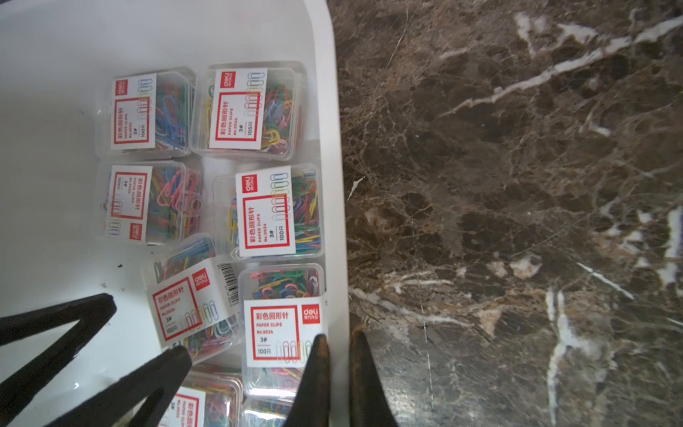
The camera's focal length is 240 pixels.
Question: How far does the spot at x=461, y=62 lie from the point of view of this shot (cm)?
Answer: Approximately 15.0 centimeters.

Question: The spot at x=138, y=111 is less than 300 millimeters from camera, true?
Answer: yes

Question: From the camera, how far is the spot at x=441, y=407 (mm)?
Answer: Roughly 146 millimeters from the viewpoint.

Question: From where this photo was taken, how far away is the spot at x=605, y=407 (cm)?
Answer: Somewhere near 13.0 centimeters.

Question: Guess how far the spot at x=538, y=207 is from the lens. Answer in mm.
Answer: Approximately 140 millimeters.

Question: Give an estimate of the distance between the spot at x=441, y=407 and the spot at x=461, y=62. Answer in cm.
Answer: Just about 19.9 centimeters.

